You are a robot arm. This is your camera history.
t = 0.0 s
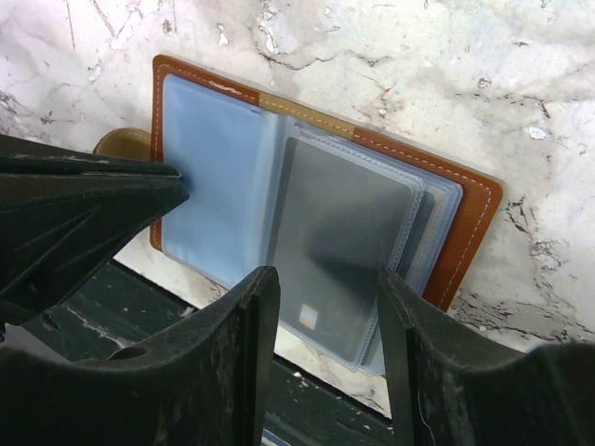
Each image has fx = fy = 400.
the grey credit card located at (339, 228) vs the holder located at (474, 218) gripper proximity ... grey credit card
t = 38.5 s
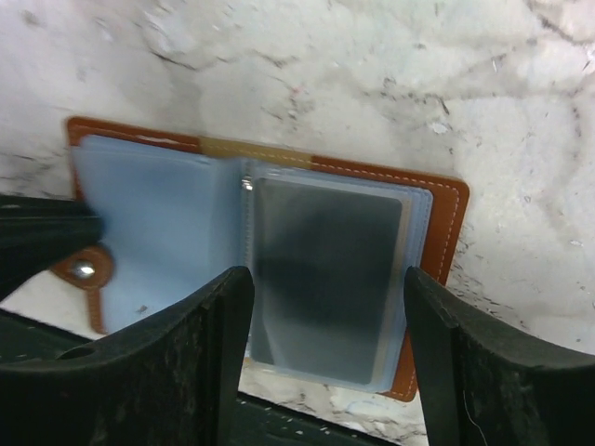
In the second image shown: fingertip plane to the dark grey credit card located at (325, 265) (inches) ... 0.3
